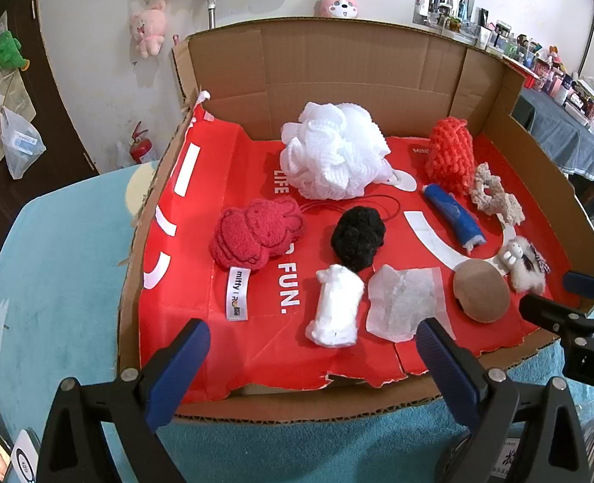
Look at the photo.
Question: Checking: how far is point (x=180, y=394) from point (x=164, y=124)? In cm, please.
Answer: 136 centimeters

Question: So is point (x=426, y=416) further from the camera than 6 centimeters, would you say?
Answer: yes

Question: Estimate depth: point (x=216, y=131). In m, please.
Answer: 0.24 meters

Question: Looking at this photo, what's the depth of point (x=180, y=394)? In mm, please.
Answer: 75 millimeters

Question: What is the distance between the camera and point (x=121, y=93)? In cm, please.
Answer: 90 centimeters

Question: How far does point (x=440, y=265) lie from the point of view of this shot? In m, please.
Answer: 0.18 meters

